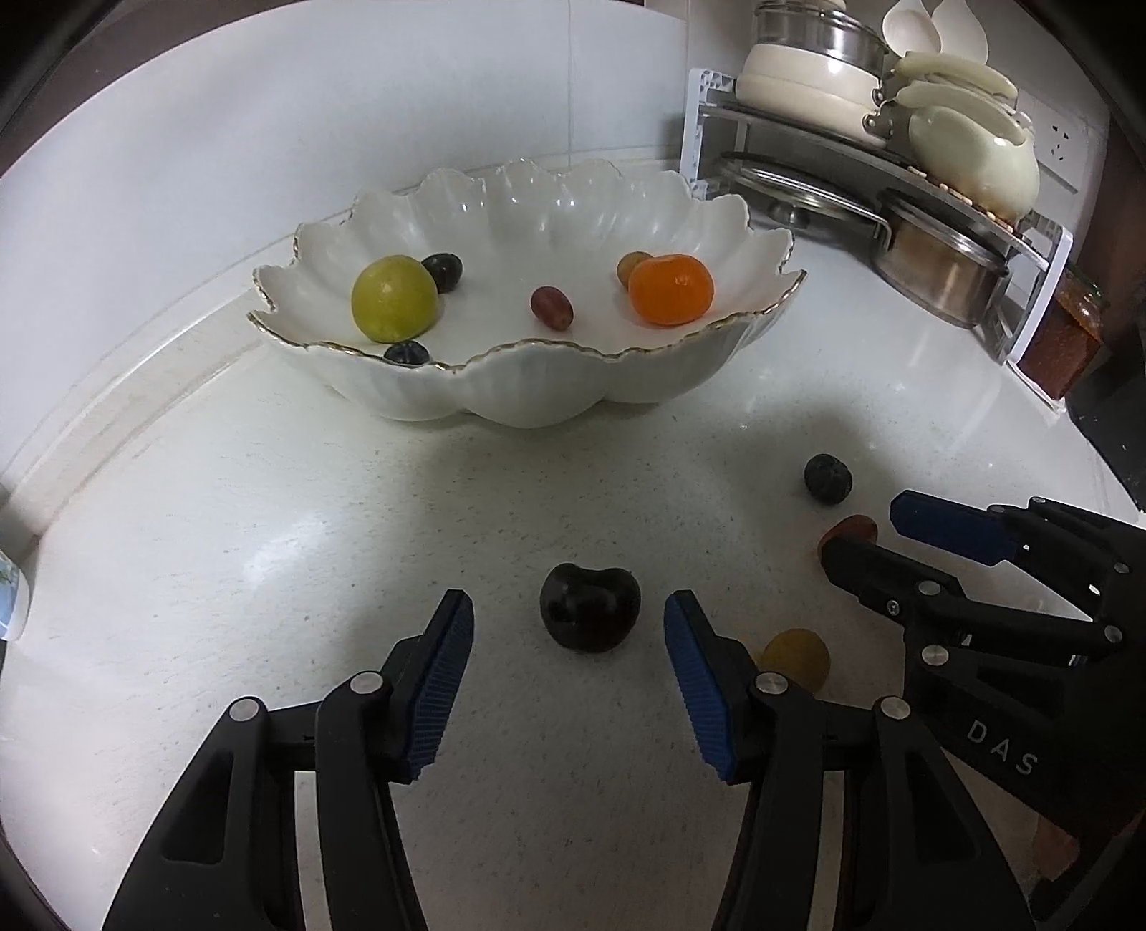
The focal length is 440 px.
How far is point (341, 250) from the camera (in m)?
0.23
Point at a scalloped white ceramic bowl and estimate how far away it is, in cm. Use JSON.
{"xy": [531, 373], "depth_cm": 11.8}
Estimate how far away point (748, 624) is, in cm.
13.6
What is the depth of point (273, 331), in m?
0.13
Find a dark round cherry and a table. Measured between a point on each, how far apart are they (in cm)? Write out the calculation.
Dark round cherry: pixel (589, 606), depth ≈ 11.9 cm
Table: pixel (215, 545), depth ≈ 15.1 cm
Difference across the image ≈ 16.6 cm
Depth difference = 15.1 - 11.9 = 3.2 cm
Total distance = √(difference across the image² + depth difference²) = √(16.6² + 3.2²) = 16.9 cm
